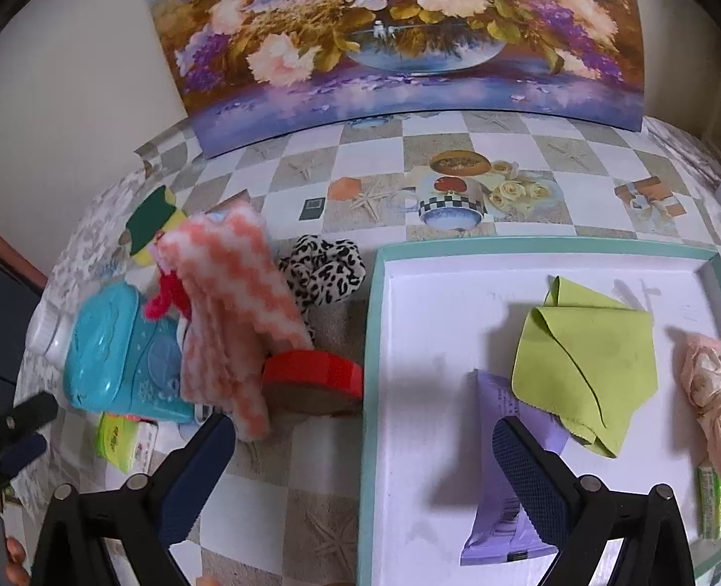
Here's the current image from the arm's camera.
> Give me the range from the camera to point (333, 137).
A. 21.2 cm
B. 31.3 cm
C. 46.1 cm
B. 31.3 cm
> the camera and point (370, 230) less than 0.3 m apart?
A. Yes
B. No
A. Yes
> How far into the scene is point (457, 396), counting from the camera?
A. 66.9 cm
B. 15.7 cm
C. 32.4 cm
B. 15.7 cm
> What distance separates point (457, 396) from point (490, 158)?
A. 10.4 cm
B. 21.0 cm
B. 21.0 cm
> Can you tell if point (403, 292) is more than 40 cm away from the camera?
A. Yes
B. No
B. No
